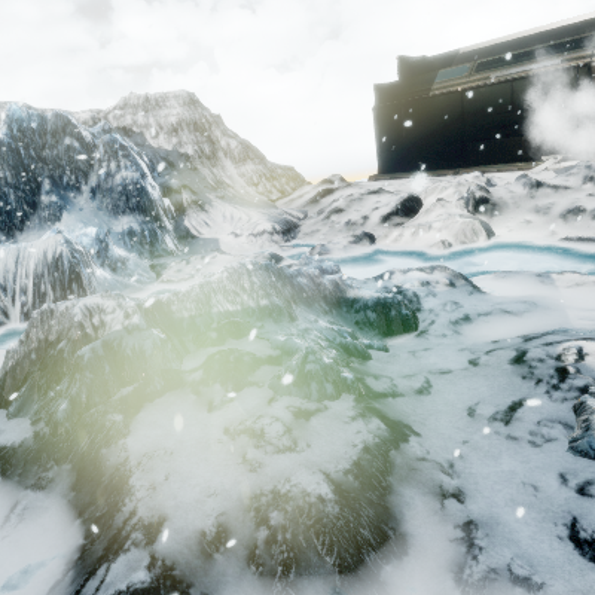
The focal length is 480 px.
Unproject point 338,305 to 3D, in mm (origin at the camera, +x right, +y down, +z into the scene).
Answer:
(493, 62, 6348)

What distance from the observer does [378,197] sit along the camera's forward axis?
44.9 feet

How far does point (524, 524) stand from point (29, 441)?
3.83m

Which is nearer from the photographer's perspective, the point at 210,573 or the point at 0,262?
the point at 210,573

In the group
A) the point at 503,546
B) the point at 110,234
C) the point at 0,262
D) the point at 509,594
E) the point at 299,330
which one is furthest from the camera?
the point at 110,234

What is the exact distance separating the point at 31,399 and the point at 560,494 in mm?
4494

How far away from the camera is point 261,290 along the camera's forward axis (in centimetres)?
557

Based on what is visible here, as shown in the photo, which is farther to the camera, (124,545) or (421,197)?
(421,197)

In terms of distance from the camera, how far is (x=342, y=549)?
9.95 ft

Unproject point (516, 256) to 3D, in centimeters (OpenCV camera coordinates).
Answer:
(436, -92, 1021)

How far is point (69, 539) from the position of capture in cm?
338

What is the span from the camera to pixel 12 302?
28.1 ft

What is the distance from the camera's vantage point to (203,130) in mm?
18010

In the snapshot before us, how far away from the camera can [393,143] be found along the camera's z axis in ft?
61.0

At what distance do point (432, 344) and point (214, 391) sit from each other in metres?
2.67

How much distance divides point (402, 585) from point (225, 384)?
2.01 meters

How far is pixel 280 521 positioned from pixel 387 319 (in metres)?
3.49

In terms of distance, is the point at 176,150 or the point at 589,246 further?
the point at 176,150

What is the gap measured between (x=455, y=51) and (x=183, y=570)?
824 inches

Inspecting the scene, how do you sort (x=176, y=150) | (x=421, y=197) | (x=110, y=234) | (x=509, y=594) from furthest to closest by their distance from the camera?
(x=176, y=150)
(x=421, y=197)
(x=110, y=234)
(x=509, y=594)

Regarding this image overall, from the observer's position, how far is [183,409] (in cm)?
424

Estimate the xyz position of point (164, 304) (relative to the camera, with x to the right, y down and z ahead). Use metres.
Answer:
(-1.52, 0.05, 5.29)

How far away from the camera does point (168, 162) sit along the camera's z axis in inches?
651
